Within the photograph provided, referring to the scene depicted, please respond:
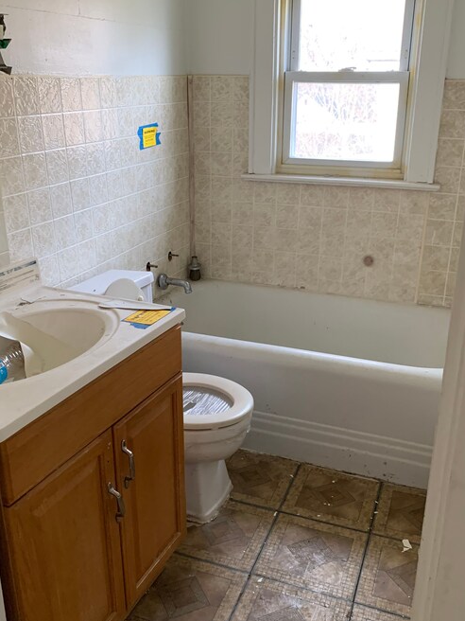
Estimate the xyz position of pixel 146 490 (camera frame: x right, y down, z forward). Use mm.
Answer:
(-229, 476, 1608)

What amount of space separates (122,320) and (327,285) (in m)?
1.71

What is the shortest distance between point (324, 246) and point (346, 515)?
1.37 metres

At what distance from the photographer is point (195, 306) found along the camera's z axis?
10.5 feet

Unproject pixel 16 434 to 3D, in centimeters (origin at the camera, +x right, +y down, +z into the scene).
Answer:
(-40, 23, 113)

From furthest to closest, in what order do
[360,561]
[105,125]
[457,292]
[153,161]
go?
1. [153,161]
2. [105,125]
3. [360,561]
4. [457,292]

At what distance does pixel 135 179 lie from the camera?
103 inches

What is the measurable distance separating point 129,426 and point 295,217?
1815 mm

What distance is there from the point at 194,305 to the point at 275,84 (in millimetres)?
1156

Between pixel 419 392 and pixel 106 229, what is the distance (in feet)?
4.41

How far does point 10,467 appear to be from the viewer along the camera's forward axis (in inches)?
44.2

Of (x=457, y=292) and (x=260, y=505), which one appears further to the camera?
(x=260, y=505)

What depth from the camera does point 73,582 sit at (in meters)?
1.36

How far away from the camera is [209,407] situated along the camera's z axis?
2.12 metres

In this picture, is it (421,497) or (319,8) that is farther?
(319,8)

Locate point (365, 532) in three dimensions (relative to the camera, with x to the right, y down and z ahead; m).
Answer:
(0.45, 0.75, 2.06)

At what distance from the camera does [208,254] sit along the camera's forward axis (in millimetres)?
3267

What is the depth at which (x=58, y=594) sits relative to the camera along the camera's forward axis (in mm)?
1314

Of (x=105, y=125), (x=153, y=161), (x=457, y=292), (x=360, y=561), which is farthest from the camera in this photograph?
(x=153, y=161)

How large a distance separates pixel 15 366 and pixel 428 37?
2150mm

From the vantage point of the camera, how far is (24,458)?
1.16 metres

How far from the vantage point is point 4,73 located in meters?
1.77
